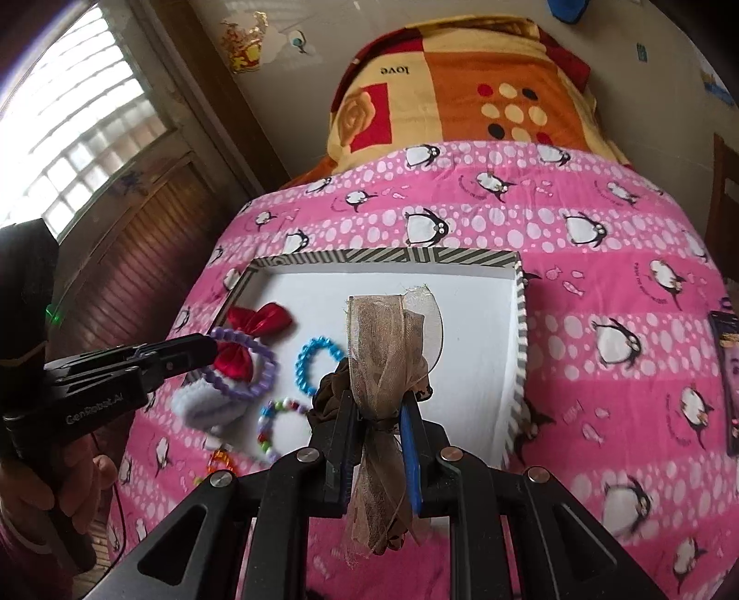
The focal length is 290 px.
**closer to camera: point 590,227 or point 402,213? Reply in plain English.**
Closer: point 590,227

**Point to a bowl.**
This photo doesn't show any bowl.

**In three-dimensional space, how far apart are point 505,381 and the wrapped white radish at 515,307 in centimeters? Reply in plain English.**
I can't tell, because I don't see any wrapped white radish.

